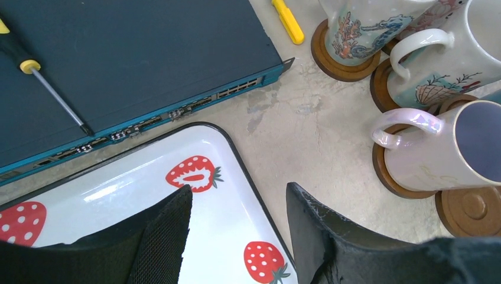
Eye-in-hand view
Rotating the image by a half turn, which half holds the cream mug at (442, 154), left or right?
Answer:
left
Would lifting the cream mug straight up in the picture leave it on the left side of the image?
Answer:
no
